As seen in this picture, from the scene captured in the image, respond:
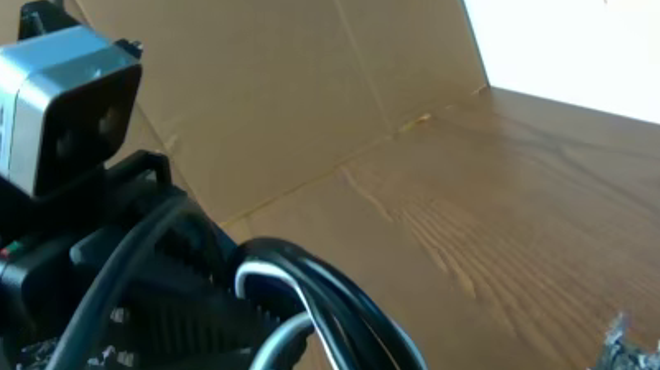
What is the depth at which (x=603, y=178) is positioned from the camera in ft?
2.10

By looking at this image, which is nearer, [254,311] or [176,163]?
[254,311]

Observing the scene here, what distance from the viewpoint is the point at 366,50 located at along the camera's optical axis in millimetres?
978

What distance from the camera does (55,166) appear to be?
0.524ft

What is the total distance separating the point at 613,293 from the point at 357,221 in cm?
39.1

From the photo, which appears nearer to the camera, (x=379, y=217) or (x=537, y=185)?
(x=537, y=185)

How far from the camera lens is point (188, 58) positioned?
90.2 centimetres

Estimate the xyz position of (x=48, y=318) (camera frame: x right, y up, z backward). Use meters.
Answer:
(-0.091, -0.043, -0.170)

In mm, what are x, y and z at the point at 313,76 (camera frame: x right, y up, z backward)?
(-30, 195, -966)

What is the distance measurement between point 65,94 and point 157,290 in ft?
0.22

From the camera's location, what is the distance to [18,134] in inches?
5.79

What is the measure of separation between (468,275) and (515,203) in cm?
13.8

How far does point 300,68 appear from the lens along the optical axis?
95.5 cm

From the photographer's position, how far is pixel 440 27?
1004 millimetres

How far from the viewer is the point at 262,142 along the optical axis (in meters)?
0.98

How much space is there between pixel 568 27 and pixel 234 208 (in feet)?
2.07

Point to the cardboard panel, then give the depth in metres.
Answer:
[298, 55], 0.948 metres

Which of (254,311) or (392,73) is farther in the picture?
(392,73)
